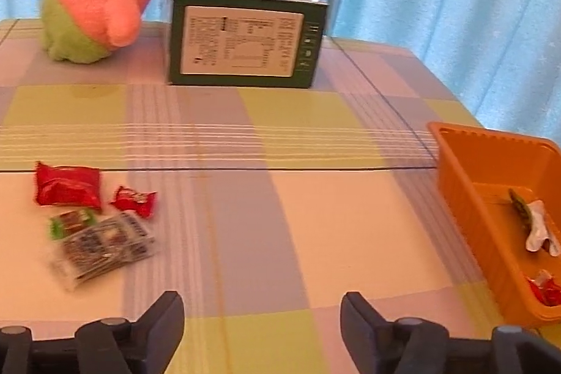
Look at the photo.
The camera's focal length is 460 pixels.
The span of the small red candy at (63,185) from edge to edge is 3.5 centimeters.
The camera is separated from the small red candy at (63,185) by 37.8 centimeters.
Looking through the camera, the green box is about 56.7 centimeters away.
